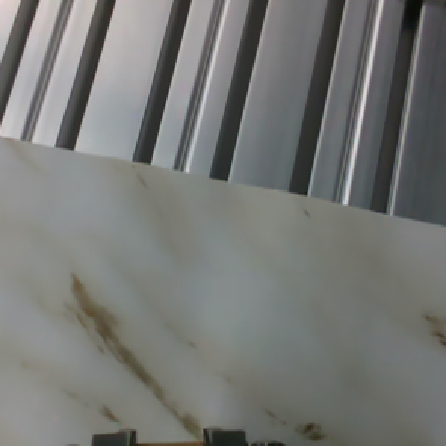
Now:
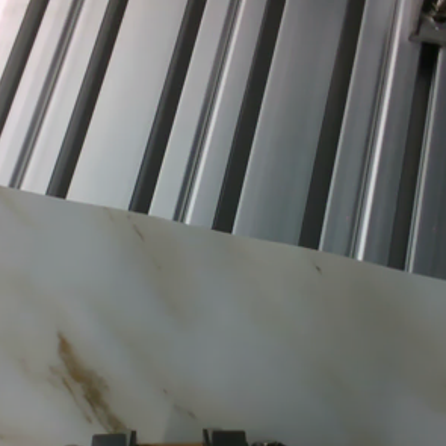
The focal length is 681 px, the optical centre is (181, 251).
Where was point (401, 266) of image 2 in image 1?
[383, 207]
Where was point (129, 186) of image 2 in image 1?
[133, 134]
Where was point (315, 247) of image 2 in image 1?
[305, 190]
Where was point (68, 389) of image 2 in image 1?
[82, 322]
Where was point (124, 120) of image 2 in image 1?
[127, 74]
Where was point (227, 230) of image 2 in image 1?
[224, 177]
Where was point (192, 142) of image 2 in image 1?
[191, 95]
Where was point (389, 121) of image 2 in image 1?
[374, 72]
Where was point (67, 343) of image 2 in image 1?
[79, 283]
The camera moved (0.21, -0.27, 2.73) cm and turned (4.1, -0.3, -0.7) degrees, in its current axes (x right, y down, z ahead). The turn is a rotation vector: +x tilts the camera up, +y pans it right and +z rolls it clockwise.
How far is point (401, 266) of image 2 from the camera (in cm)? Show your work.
In image 1: (383, 207)
Lens distortion: small
With the camera's turn undone = (383, 207) rotated by (-4.1, 0.3, 0.7) degrees = (387, 258)
Shift in x = 387 - 401 = -14 px
Pixels from centre = 387 - 181 = 206 px
Depth = (focal length · move right - pixels from centre · move ahead) / shift = (681 · 0.21 - 206 · 2.73) / (-14) = (143.01 - 562.38) / (-14) = -419.37 / (-14) = 30.0 cm
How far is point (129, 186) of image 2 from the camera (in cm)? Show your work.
In image 1: (133, 134)
Lens distortion: small
With the camera's turn undone = (133, 134) rotated by (-4.1, 0.3, 0.7) degrees = (138, 183)
Shift in x = 138 - 129 = 9 px, too small to triangulate
Depth by eye ≈ 31.4 cm
